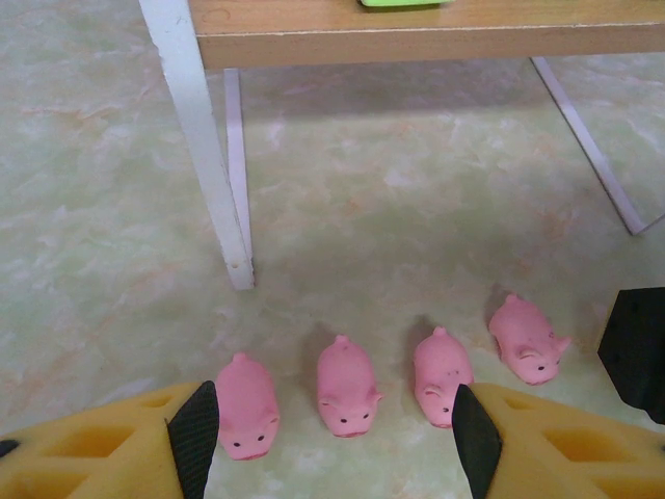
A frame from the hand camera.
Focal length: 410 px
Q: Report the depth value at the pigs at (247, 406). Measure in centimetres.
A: 19.3
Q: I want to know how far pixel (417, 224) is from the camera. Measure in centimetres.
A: 28.3
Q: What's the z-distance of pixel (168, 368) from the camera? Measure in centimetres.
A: 22.3
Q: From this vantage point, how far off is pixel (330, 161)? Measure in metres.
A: 0.303
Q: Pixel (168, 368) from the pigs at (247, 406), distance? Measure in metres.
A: 0.059
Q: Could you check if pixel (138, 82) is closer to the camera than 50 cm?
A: Yes.
